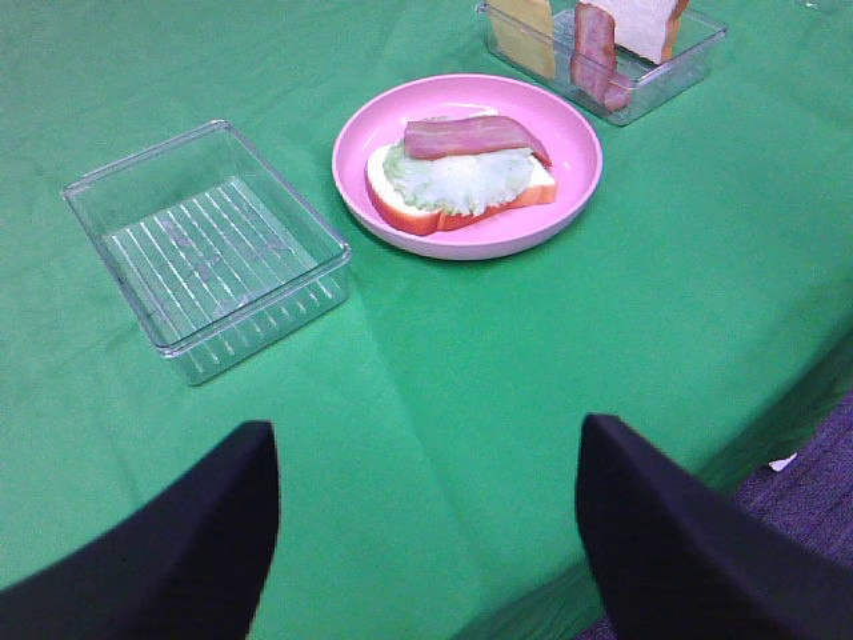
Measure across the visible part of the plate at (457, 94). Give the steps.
Actual size ≈ 20.8 cm
Opposite edges: (332, 166), (601, 166)
Size in the image = 601 - 332 = 269 px
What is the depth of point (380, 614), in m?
0.33
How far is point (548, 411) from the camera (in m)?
0.40
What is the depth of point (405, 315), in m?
0.45
